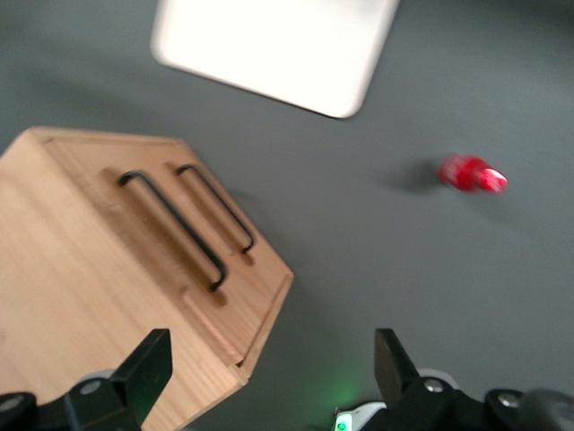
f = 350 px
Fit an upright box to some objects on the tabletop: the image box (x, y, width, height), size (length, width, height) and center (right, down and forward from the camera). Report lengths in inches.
1. red plastic bottle: [437, 154, 71, 39]; [1.9, 1.8, 6.3]; [10.3, -2.5, 19.9] in

